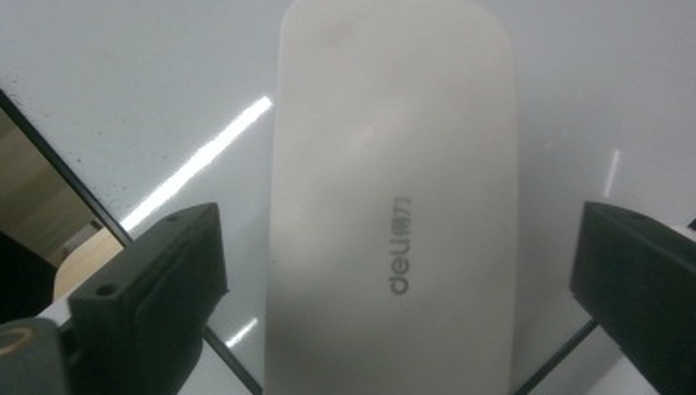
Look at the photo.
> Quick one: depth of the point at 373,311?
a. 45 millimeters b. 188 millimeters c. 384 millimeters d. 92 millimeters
d
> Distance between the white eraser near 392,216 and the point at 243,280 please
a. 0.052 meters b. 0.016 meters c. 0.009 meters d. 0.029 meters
a
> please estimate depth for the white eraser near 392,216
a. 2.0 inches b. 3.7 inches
b
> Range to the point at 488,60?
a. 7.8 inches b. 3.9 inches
b
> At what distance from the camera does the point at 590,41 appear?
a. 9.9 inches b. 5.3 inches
b
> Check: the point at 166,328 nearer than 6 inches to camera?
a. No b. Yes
b
